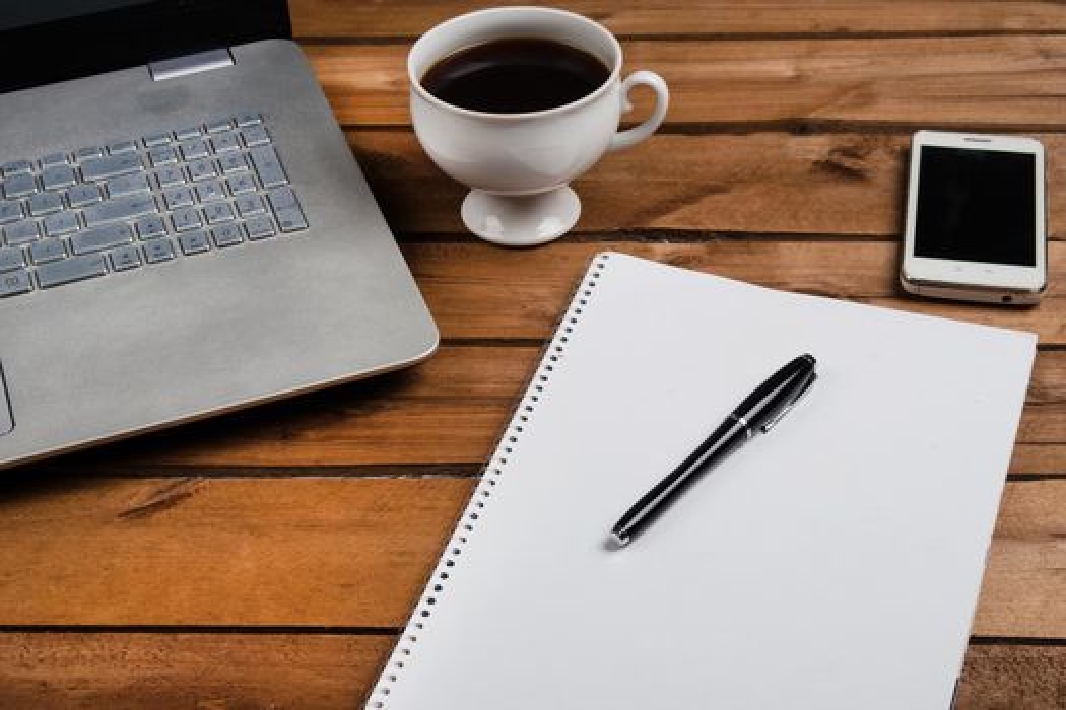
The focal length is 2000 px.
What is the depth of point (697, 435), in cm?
82.5
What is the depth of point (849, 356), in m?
0.85
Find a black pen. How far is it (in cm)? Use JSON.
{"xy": [721, 443], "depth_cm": 81.5}
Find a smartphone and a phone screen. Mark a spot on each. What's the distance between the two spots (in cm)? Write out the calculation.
Smartphone: pixel (975, 218), depth ≈ 90.9 cm
Phone screen: pixel (975, 205), depth ≈ 91.8 cm
Offset in the image plane ≈ 0.7 cm
Depth offset = 91.8 - 90.9 = 0.9 cm
Total distance = √(offset in the image plane² + depth offset²) = √(0.7² + 0.9²) = 1.1 cm
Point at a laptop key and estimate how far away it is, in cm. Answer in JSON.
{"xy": [118, 209], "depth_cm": 89.8}
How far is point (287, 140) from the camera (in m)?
0.93
